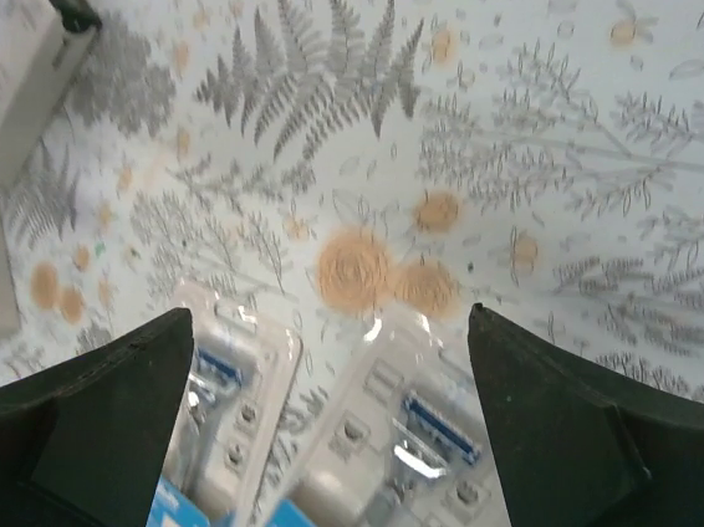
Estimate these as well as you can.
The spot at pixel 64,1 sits 342 mm from the camera.
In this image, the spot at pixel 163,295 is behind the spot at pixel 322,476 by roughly 62 mm.
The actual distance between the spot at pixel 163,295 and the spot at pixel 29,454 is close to 273 mm.
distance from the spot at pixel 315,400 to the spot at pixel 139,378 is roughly 174 mm
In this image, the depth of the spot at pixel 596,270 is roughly 206 mm.
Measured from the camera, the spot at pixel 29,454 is 68 mm away.
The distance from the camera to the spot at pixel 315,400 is 271 mm.
